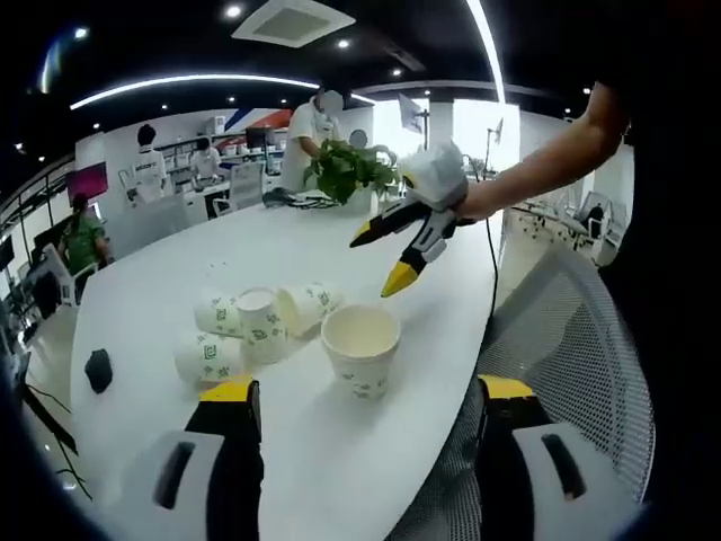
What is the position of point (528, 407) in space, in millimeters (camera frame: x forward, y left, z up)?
(65, -64, -53)

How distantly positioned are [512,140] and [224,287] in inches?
230.02

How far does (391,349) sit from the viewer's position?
7.84 inches

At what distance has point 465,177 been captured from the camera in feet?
0.882

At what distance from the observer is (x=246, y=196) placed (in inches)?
85.90

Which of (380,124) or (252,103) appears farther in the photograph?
(380,124)

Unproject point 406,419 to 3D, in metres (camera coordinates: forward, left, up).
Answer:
(0.218, -0.043, -0.160)

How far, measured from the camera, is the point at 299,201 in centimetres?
120.0

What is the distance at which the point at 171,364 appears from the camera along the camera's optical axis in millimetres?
251

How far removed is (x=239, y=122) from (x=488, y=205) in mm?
6005

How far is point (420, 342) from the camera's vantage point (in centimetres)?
32.8

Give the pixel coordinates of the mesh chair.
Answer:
(558, 338)

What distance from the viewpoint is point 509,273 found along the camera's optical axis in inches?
84.15

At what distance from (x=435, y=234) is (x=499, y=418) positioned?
234mm

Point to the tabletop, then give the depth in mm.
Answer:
[169, 276], 487 mm

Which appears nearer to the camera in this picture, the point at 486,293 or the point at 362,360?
the point at 362,360

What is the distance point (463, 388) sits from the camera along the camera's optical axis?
9.81 inches

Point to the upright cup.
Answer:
[361,347]

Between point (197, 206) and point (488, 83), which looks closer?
point (197, 206)

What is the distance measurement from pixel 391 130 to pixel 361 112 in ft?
3.785
